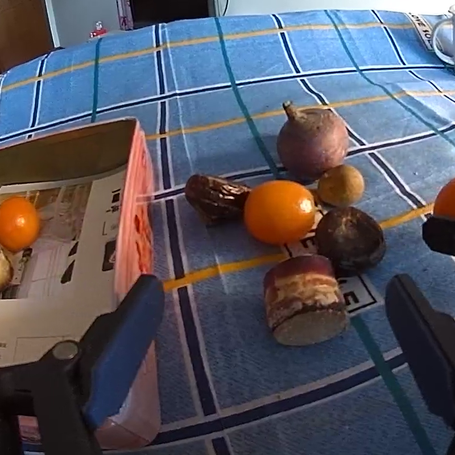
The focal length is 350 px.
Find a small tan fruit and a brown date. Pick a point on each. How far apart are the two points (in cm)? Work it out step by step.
Small tan fruit: pixel (341, 186), depth ≈ 20.8 cm
Brown date: pixel (216, 197), depth ≈ 19.0 cm
Difference in the image plane ≈ 7.3 cm
Depth difference = 20.8 − 19.0 = 1.8 cm
Distance = √(difference in the image plane² + depth difference²) = √(7.3² + 1.8²) = 7.5 cm
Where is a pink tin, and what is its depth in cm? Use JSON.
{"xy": [136, 209], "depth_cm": 17.2}
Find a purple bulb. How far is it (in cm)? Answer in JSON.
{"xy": [313, 140], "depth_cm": 21.6}
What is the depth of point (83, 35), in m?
2.873
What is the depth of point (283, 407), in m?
0.122
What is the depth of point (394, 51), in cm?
43.0
